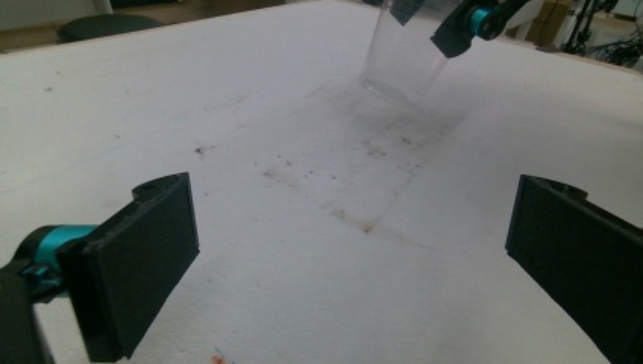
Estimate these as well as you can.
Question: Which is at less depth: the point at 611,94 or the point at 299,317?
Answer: the point at 299,317

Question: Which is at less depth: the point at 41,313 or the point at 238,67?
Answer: the point at 41,313

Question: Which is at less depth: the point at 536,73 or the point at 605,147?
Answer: the point at 605,147

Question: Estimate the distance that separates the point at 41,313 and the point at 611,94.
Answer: 52.5 centimeters

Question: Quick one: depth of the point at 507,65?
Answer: 41.7 centimeters

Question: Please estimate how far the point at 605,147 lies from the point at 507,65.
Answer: 18.8 centimeters

